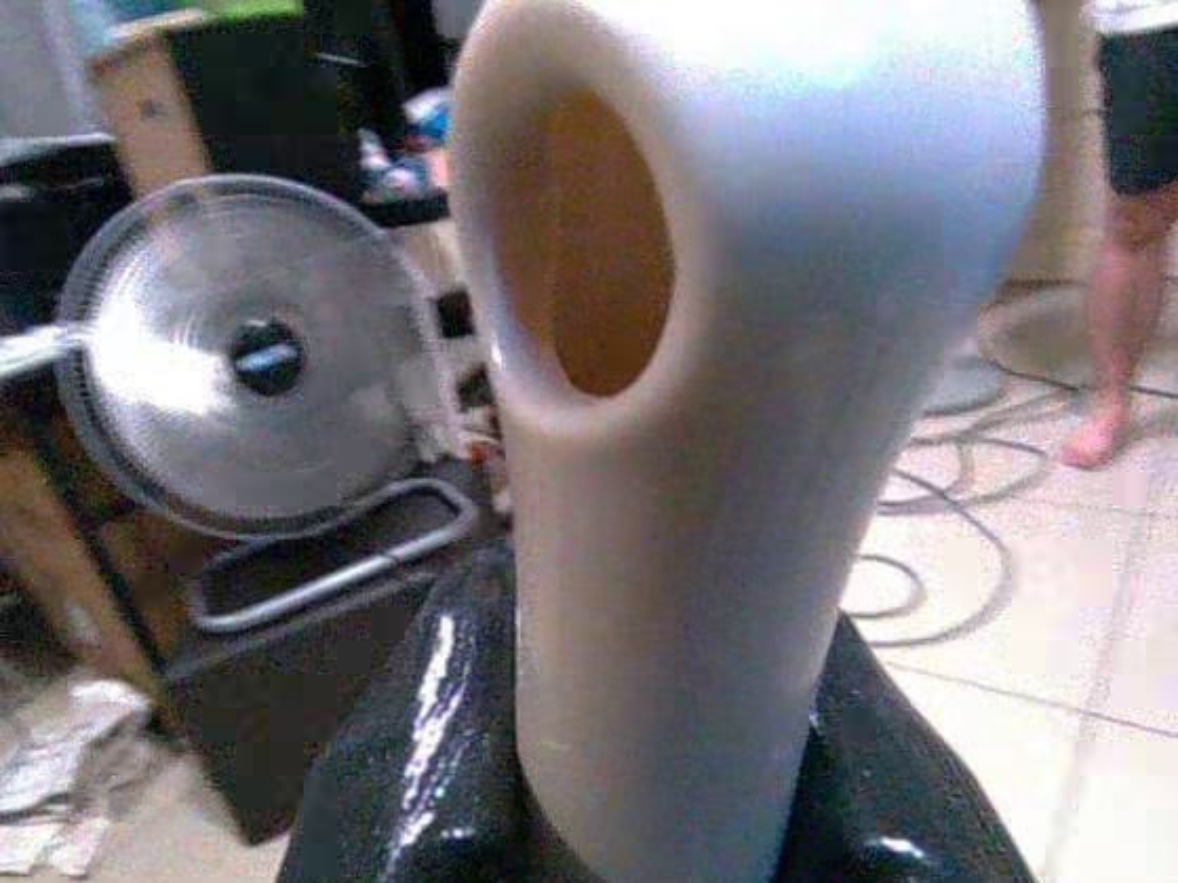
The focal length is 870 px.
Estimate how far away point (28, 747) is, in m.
1.205
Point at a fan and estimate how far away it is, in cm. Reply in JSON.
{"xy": [251, 380], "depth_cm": 97.0}
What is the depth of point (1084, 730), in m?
1.015
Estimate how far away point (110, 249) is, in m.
0.926
